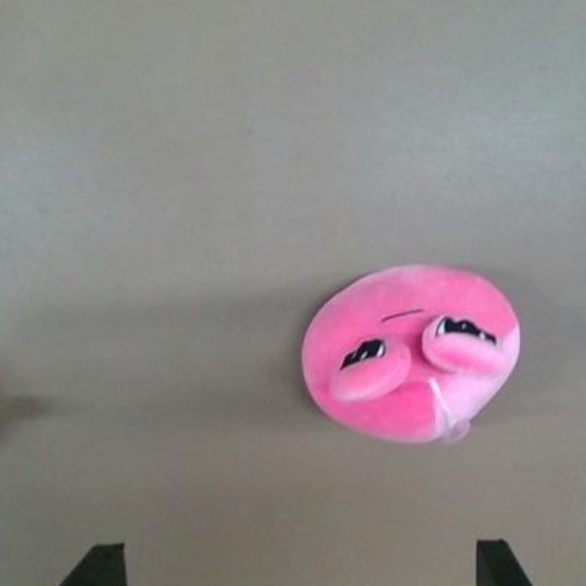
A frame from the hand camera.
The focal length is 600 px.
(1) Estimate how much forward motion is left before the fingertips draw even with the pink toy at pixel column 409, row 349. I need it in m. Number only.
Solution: 0.282
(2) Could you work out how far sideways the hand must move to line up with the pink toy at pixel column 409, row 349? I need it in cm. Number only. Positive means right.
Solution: 6.5
